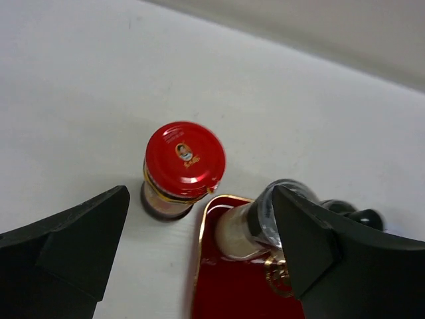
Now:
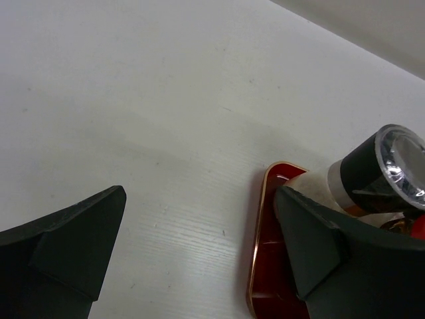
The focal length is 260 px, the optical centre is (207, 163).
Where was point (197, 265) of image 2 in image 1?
[148, 295]
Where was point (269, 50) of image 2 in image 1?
[213, 78]
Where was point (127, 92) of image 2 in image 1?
[78, 150]
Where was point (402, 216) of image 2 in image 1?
hidden
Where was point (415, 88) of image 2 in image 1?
[365, 88]
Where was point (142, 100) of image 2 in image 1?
[92, 155]
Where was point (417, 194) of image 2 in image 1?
hidden
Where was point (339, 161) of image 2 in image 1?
[249, 206]
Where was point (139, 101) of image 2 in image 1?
[90, 156]
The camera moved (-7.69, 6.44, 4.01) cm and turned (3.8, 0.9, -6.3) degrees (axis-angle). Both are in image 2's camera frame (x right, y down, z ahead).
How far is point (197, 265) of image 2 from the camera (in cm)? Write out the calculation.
Same point in image 1: (148, 295)
Lens distortion: small
Without the rotation = (148, 295) rotated by (-3.8, -0.9, 6.3) degrees = (126, 310)
Disparity in x = 126 − 197 = -71 px
Pixels from centre = 126 − 207 = -81 px
Depth = (focal length × move right − pixels from centre × move ahead) / disparity = (260 × (-7.69) − (-81) × 4.01) / (-71) = (-1999.4 − (-324.81)) / (-71) = -1674.59 / (-71) = 23.6 cm
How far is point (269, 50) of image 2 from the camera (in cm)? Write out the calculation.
Same point in image 1: (213, 78)
Lens distortion: small
Without the rotation = (213, 78) rotated by (-3.8, -0.9, 6.3) degrees = (217, 98)
Disparity in x = 217 − 269 = -52 px
Pixels from centre = 217 − 207 = 10 px
Depth = (focal length × move right − pixels from centre × move ahead) / disparity = (260 × (-7.69) − 10 × 4.01) / (-52) = (-1999.4 − 40.1) / (-52) = -2039.5 / (-52) = 39.2 cm
